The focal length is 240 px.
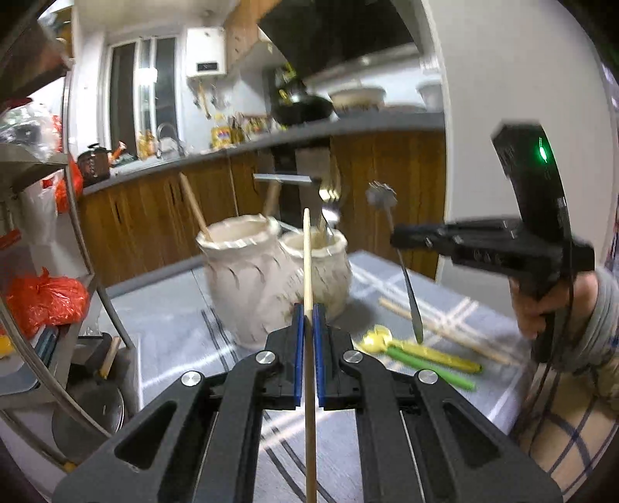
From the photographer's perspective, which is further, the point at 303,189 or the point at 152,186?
the point at 152,186

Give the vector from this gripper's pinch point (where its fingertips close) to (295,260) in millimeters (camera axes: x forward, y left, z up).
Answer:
(124, 11, 28)

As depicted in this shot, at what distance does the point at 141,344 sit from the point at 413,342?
0.35 meters

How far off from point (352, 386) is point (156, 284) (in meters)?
1.73

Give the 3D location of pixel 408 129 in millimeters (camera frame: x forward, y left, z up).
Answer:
(442, -226, 277)

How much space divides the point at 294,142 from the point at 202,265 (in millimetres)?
1168

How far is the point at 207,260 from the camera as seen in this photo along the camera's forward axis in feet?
0.71

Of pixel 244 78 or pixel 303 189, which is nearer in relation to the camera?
pixel 303 189

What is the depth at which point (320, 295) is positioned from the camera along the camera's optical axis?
262 mm

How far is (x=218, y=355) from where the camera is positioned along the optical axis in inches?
9.66

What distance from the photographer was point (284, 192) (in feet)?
3.34

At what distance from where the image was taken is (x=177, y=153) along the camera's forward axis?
1632 millimetres

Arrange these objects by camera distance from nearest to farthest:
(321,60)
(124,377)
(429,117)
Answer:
(429,117) < (124,377) < (321,60)

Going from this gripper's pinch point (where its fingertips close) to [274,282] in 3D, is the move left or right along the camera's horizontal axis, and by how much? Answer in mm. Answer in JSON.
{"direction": "left", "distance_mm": 30}

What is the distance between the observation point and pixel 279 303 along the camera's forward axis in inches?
9.10

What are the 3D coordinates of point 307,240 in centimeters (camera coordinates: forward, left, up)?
(16.8, -0.1, 1.0)

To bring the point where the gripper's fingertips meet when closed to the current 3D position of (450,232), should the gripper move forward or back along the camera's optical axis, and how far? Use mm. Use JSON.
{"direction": "forward", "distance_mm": 33}

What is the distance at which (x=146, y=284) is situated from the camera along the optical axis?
1.41 meters

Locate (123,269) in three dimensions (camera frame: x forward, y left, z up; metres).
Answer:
(1.274, 1.244, -0.104)

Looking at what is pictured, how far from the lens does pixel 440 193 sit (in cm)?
45.1

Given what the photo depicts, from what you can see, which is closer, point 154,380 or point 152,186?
point 154,380

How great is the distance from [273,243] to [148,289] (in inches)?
62.22

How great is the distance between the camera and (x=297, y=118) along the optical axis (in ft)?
3.58

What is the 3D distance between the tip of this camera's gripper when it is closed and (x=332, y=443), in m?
0.12

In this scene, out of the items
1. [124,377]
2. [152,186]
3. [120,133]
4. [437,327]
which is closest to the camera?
[437,327]

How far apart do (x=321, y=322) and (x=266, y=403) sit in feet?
0.15

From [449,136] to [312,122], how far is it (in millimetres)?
970
